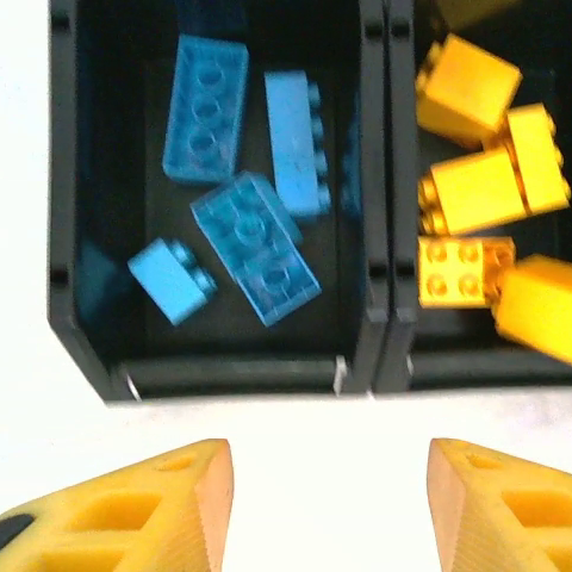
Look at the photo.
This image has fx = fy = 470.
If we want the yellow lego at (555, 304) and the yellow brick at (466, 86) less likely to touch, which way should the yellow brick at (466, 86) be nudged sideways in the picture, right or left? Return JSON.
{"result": "left"}
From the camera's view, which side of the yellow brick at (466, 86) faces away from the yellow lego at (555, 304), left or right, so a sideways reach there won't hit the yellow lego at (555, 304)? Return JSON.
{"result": "left"}
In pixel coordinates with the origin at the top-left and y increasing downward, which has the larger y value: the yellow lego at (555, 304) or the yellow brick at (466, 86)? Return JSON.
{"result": "the yellow lego"}
